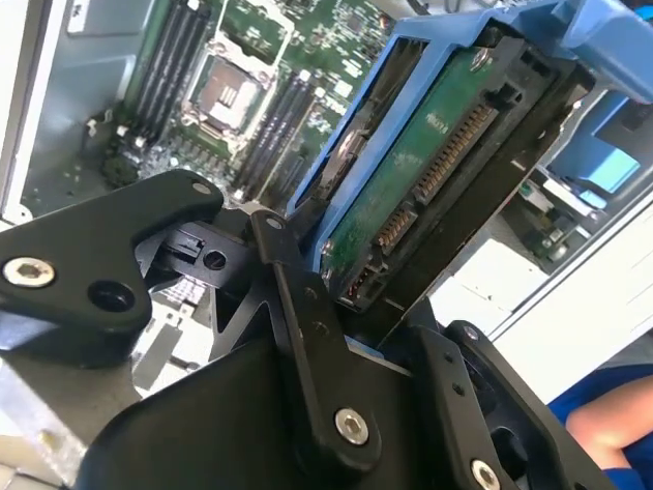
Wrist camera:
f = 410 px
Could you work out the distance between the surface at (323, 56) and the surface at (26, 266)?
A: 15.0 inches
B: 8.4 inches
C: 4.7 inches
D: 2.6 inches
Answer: A
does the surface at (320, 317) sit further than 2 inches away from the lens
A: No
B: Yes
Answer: B
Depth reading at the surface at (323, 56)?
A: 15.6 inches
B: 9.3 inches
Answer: A
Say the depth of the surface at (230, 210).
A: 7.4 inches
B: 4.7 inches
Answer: B
